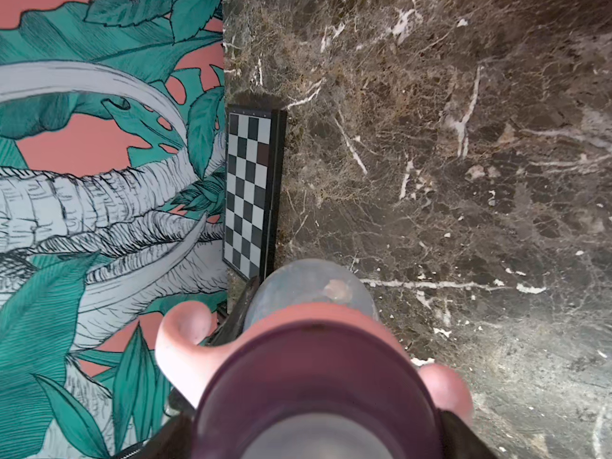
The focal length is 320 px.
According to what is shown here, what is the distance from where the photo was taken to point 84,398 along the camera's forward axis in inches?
23.72

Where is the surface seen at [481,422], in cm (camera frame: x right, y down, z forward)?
(17.1, 17.6, 30.0)

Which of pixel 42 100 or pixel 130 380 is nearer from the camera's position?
pixel 42 100

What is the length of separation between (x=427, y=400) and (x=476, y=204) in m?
0.247

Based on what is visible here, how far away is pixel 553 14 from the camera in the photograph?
0.766 feet

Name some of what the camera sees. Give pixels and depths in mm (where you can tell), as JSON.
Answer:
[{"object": "folded chessboard", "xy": [251, 190], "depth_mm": 527}, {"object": "purple collar", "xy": [317, 392]}]

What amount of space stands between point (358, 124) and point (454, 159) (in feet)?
0.405

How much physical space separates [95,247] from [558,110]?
666mm

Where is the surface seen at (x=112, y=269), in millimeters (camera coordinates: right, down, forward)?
(-363, 73, 595)

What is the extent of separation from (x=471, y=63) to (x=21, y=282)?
683 mm

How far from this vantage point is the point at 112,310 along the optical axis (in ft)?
1.991

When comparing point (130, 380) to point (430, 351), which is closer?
point (430, 351)

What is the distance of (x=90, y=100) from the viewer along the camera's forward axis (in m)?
0.533

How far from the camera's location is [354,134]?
1.261ft

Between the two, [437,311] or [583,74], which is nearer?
[583,74]

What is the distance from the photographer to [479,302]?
0.292m

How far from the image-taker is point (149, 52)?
57.7 cm

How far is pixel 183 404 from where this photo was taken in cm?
16.1
